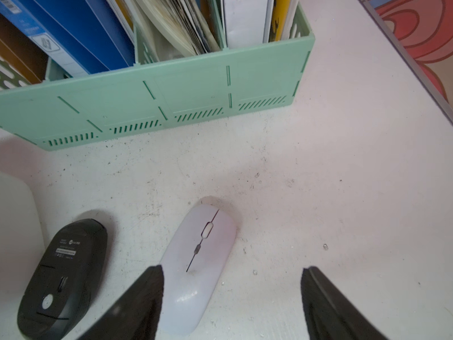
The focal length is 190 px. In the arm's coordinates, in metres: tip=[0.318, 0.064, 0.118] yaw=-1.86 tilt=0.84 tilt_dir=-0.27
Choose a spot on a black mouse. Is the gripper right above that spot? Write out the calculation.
Black mouse: pixel (64, 281)
Going straight down, the gripper lands at: (239, 263)
Error right in the picture ~ -0.160 m
Error up in the picture ~ -0.013 m
Picture right, in the arm's axes = (cos(yaw), sin(yaw)) = (cos(-1.86), sin(-1.86)) = (-0.285, -0.958)
Picture up, in the arm's axes = (-sin(yaw), cos(yaw)) = (0.958, -0.285)
Move = error right * picture right + error up * picture up = -0.160 * (-0.285, -0.958) + (-0.013) * (0.958, -0.285) = (0.033, 0.157) m
New position = tip + move = (0.318, 0.064) + (0.033, 0.157) = (0.351, 0.221) m
Distance to move = sqrt(0.033**2 + 0.157**2) = 0.160 m
Lined up (within 0.02 m)? 0.160 >= 0.02, so no
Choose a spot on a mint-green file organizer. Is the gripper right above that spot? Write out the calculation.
Mint-green file organizer: pixel (61, 114)
Going straight down, the gripper lands at: (239, 263)
Error right in the picture ~ -0.185 m
Error up in the picture ~ 0.134 m
Picture right, in the arm's axes = (cos(yaw), sin(yaw)) = (cos(-1.86), sin(-1.86)) = (-0.285, -0.958)
Picture up, in the arm's axes = (-sin(yaw), cos(yaw)) = (0.958, -0.285)
Move = error right * picture right + error up * picture up = -0.185 * (-0.285, -0.958) + 0.134 * (0.958, -0.285) = (0.181, 0.139) m
New position = tip + move = (0.318, 0.064) + (0.181, 0.139) = (0.499, 0.203) m
Distance to move = sqrt(0.181**2 + 0.139**2) = 0.228 m
Lined up (within 0.02 m)? 0.228 >= 0.02, so no
